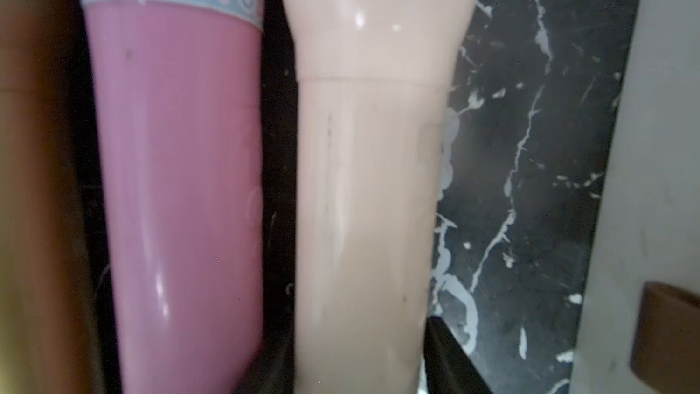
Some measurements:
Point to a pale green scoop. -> The camera can't see the pale green scoop from here.
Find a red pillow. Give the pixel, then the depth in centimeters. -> I'd need a view that shows the red pillow, and this one doesn't.
